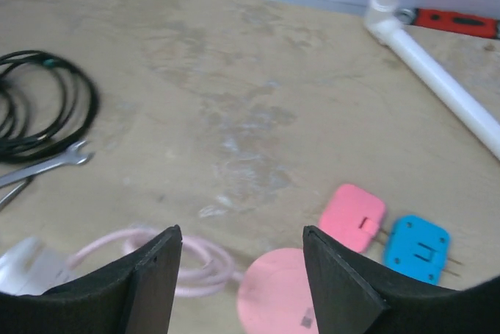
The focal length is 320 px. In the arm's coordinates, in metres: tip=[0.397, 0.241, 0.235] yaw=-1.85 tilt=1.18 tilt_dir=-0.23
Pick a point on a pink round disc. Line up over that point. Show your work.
Pink round disc: at (274, 299)
Where the gripper would land: (263, 260)
Gap right in the image ≈ 0.009 m
Gap up in the image ≈ -0.035 m
Image right, in the arm's axes = (cos(yaw), sin(yaw)) = (cos(-1.85), sin(-1.85)) = (-0.276, -0.961)
Image up, in the arm's axes = (-sin(yaw), cos(yaw)) = (0.961, -0.276)
Move = gap right · image right + gap up · image up = 0.009 · (-0.276, -0.961) + (-0.035) · (0.961, -0.276) = (-0.036, 0.001) m
Goal = tip + move = (0.397, 0.241) + (-0.036, 0.001) = (0.361, 0.242) m
Distance to move = √((-0.036)² + 0.001²) = 0.036 m
Lined up already (within 0.02 m)? 0.036 ≥ 0.02, so no
